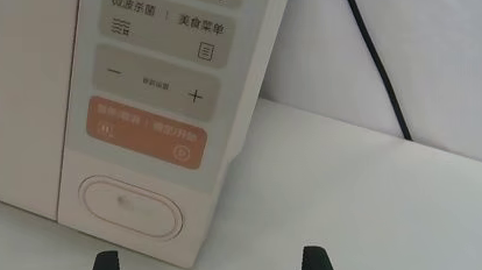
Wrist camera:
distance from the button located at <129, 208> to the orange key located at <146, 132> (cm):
4.8
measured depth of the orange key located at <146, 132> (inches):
8.6
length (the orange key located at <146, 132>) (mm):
59
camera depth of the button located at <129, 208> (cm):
24.1
